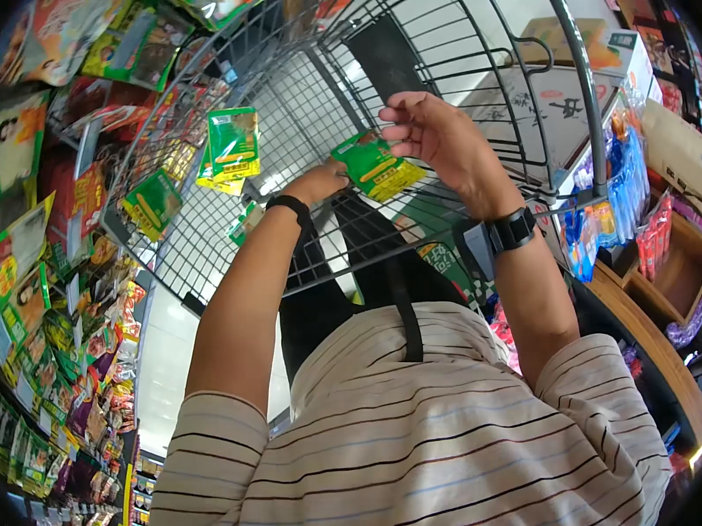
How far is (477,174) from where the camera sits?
24.5 centimetres

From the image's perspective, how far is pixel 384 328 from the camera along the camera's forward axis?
0.347 m

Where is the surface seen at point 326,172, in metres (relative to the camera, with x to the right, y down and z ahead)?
(-0.042, -0.158, 0.454)

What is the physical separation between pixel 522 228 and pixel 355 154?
0.487 m

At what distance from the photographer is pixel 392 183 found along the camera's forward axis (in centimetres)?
59.0

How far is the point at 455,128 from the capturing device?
234 millimetres

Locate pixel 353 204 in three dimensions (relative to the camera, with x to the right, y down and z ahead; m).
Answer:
(0.006, -0.136, 0.617)

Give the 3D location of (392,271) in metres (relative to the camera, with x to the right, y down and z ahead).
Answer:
(0.067, 0.014, 0.440)

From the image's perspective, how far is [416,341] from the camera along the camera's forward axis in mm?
321

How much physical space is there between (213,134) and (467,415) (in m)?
0.676

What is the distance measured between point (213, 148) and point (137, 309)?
3.523 feet

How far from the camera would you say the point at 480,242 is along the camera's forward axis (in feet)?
0.830

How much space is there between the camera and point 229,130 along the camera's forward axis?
53.6cm

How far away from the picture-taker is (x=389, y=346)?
1.056ft

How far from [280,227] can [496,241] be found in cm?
25.8

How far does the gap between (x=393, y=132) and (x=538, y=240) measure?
0.657 ft

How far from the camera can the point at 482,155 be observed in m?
0.234
